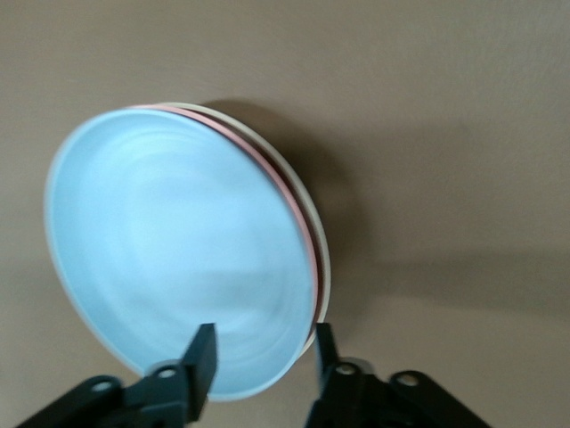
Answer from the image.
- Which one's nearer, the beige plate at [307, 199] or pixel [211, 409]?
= beige plate at [307, 199]
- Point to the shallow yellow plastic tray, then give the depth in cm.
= not in the image
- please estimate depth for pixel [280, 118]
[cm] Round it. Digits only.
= 20
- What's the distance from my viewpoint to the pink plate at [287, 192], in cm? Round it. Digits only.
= 19
